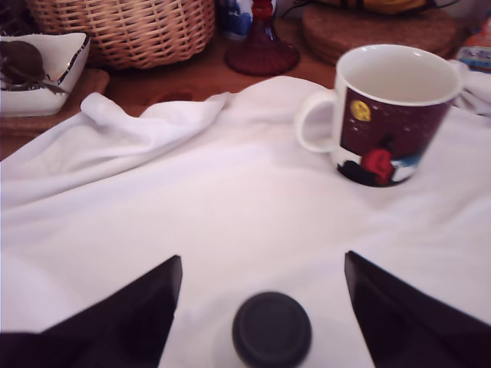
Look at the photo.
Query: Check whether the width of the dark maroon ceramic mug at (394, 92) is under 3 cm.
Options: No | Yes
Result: No
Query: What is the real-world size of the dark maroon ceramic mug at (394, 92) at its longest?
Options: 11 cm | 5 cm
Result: 11 cm
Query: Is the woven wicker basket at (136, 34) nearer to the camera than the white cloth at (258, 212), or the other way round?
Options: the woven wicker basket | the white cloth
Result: the white cloth
